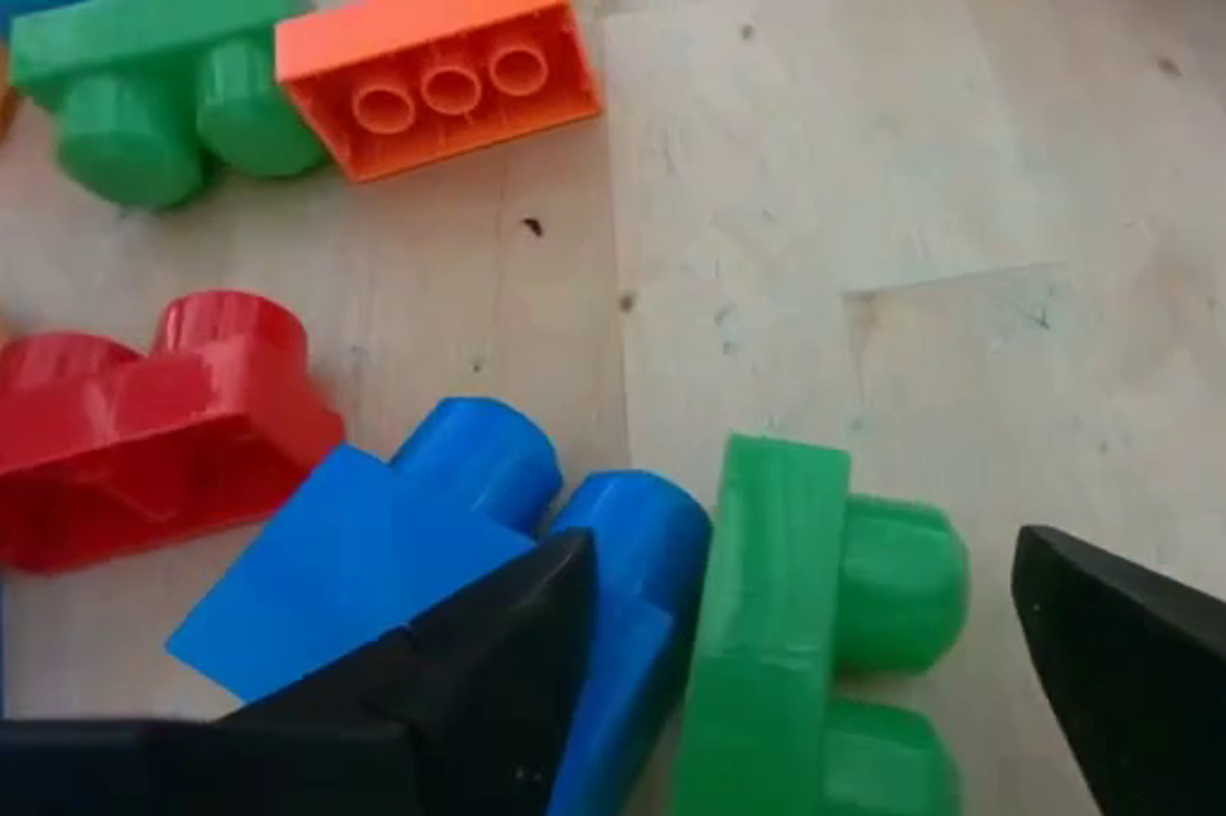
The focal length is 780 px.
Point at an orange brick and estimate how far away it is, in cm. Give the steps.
Pixel: (422, 72)
Edges: (301, 107), (578, 30)
Apparent size = √((578 - 301)² + (107 - 30)²) = 288 px
Actual size ≈ 5.8 cm
Depth = focal length × actual size / apparent size = 780 × 5.8 / 288 = 15.7 cm
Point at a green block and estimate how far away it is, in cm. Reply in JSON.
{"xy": [767, 723], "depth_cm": 9.5}
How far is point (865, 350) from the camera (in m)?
0.146
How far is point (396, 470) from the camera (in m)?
0.113
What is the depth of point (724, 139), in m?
0.166
